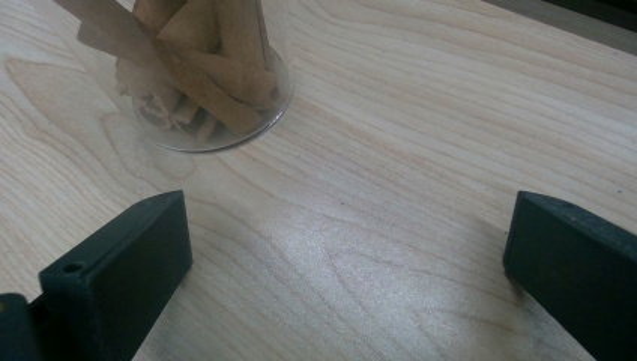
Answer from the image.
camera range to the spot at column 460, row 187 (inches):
4.7
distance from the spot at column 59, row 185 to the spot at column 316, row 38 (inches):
5.1
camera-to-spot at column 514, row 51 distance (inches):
6.0
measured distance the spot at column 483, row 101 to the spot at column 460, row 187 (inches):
1.7
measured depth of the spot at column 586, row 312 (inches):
2.5
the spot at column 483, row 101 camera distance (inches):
5.4
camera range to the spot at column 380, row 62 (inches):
5.9
